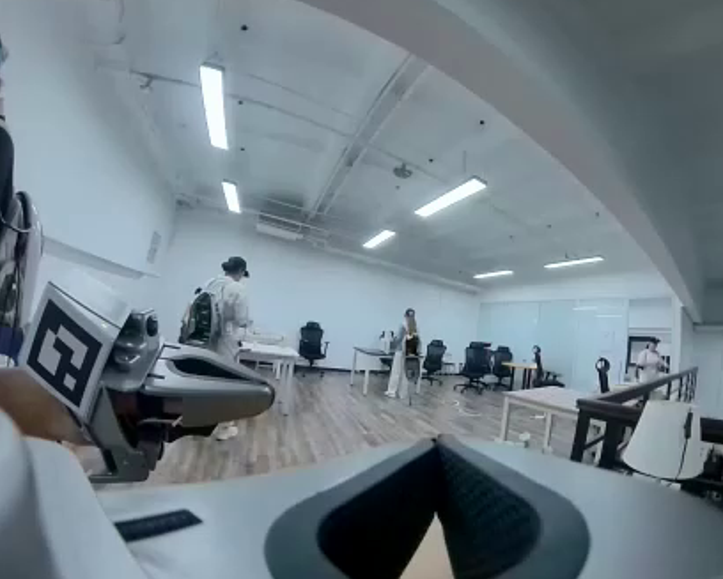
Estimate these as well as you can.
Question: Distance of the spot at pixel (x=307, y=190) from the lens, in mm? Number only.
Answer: 4773

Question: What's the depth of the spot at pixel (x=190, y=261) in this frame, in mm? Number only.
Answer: 5335

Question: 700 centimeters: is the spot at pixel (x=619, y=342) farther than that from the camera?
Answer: No.

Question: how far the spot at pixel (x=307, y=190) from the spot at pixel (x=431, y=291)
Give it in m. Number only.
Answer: 3.603

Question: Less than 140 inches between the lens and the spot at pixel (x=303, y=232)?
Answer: No.

